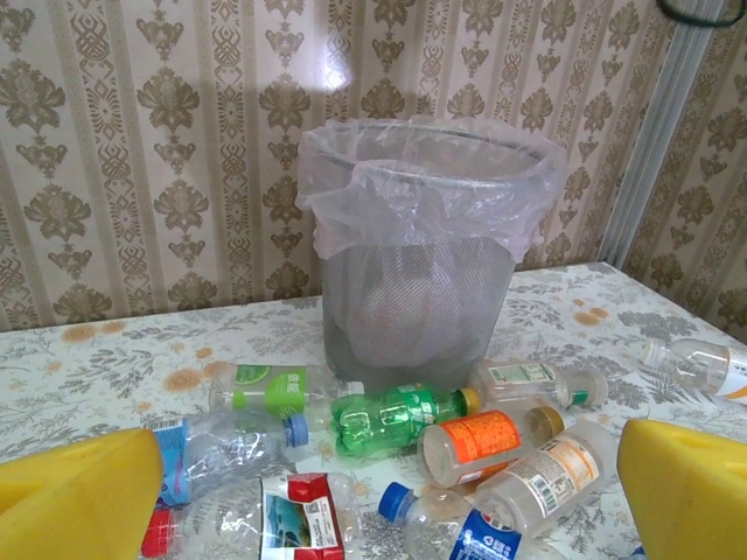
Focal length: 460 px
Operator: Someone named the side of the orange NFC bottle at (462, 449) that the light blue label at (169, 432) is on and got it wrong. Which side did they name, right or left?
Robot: right
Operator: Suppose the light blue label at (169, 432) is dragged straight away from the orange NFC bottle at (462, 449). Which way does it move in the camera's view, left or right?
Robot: left
